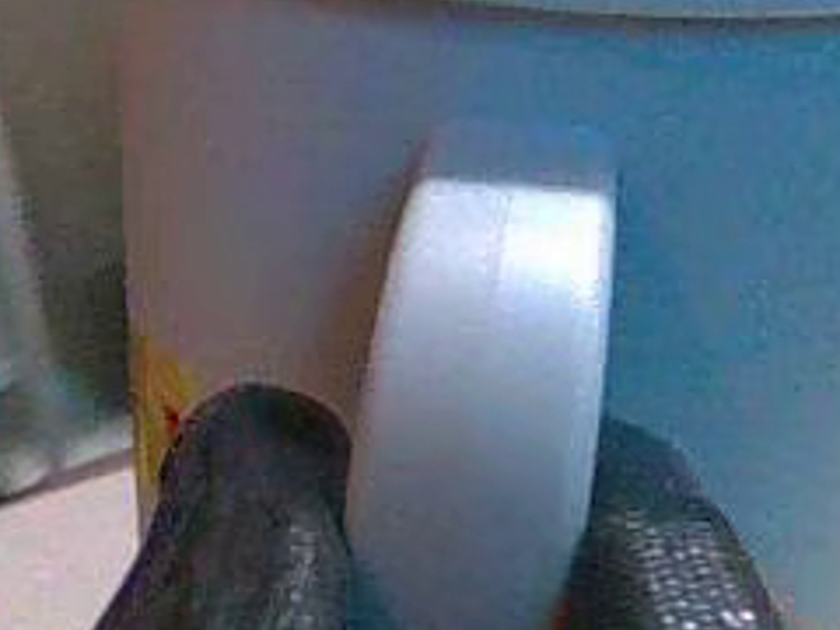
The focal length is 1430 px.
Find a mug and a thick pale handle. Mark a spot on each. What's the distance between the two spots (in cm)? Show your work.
Mug: at (551, 110), depth: about 9.0 cm
Thick pale handle: at (488, 351), depth: about 7.5 cm
Offset in the image plane: about 1.6 cm
Depth offset = 9.0 - 7.5 = 1.5 cm
Straight-line distance = sqrt(offset in the image plane^2 + depth offset^2) = sqrt(1.6^2 + 1.5^2) = 2.2 cm
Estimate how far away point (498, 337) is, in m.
0.08
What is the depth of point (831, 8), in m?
0.09
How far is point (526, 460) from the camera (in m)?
0.07
